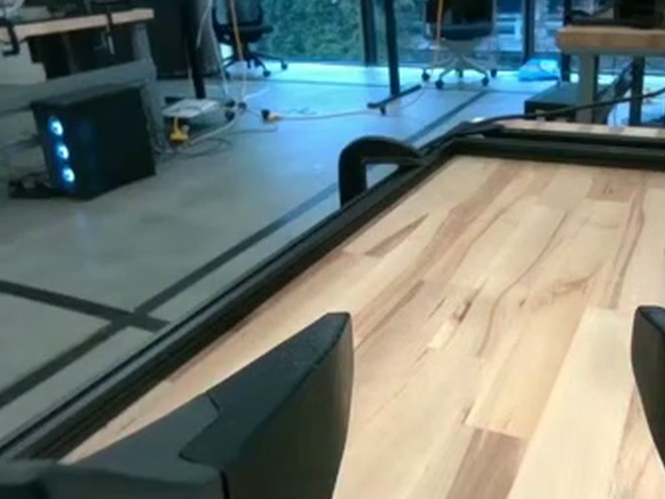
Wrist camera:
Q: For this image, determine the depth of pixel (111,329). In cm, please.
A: 220.2 cm
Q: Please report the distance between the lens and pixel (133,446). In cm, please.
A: 6.7 cm
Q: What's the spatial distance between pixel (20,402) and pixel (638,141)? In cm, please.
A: 175.5 cm
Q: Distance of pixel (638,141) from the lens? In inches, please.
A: 28.9 in
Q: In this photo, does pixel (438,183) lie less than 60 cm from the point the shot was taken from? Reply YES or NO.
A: NO
